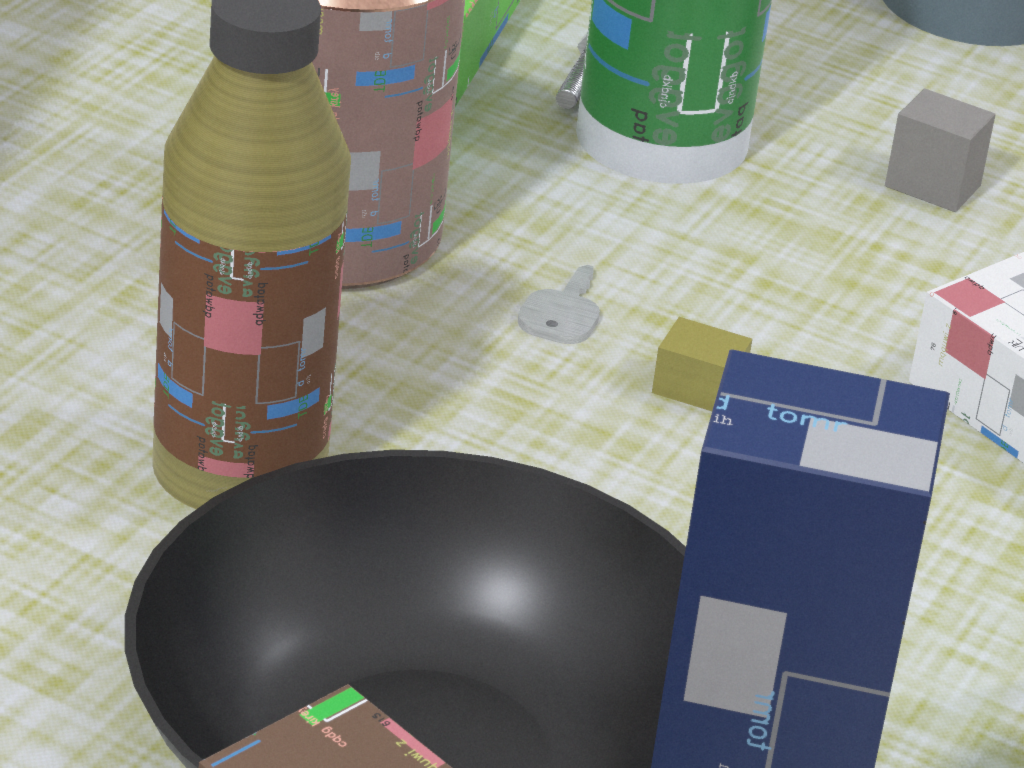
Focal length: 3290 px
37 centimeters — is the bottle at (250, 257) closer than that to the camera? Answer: No.
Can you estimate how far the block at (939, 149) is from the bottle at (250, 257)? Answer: 31.6 centimeters.
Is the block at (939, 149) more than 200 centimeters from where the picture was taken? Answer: No.
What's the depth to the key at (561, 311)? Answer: 106.6 centimeters.
